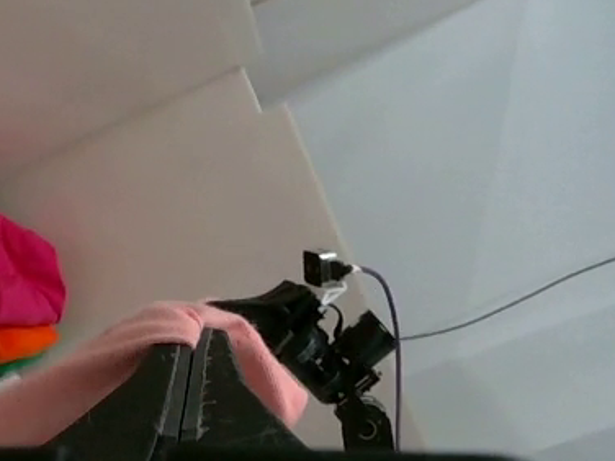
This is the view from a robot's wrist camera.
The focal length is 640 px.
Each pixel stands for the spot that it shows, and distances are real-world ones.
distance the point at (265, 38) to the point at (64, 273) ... 52.5 centimeters
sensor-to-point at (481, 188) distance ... 165.4 centimeters
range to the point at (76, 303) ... 99.0 centimeters
